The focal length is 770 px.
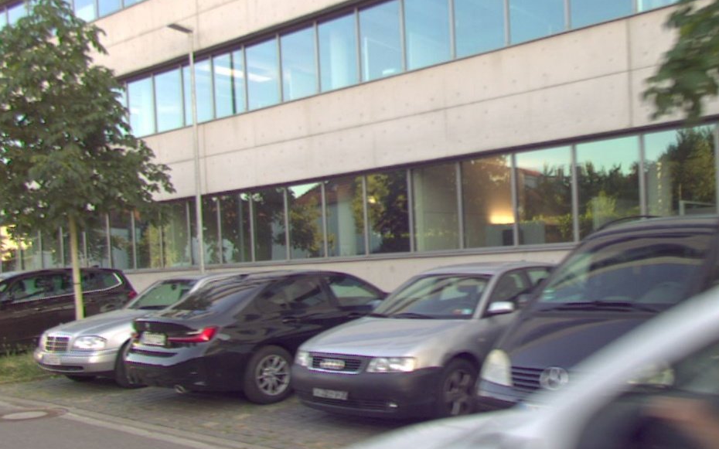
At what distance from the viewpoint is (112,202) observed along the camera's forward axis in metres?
13.5

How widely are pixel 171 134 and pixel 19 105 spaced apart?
790 centimetres

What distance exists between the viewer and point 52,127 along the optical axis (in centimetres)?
1298

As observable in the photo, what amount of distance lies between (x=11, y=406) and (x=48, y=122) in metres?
5.00

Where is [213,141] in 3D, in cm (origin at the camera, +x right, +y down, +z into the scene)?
(-366, -196, 1953)

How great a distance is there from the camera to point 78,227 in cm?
1265

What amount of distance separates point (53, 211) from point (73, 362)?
511 centimetres

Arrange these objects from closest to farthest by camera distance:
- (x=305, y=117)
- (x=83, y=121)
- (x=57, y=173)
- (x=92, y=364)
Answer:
(x=92, y=364) → (x=57, y=173) → (x=83, y=121) → (x=305, y=117)

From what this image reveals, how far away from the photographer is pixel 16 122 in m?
13.5

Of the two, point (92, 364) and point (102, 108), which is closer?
point (92, 364)

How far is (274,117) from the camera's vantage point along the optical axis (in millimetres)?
17988

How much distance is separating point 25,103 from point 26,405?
5236 mm

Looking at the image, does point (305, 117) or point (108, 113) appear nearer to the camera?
point (108, 113)

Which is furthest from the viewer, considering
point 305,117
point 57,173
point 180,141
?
point 180,141

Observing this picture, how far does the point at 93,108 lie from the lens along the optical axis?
13.1 m

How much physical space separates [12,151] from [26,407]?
493cm

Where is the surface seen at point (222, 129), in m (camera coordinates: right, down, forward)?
(-3.41, -2.22, 19.29)

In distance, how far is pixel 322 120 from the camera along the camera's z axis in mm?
16952

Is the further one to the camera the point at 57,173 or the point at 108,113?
the point at 108,113

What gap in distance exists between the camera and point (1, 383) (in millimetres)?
11539

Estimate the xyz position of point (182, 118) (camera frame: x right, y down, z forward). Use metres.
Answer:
(-4.72, -2.65, 20.84)

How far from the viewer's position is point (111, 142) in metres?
13.6

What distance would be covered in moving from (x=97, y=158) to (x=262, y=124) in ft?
17.1
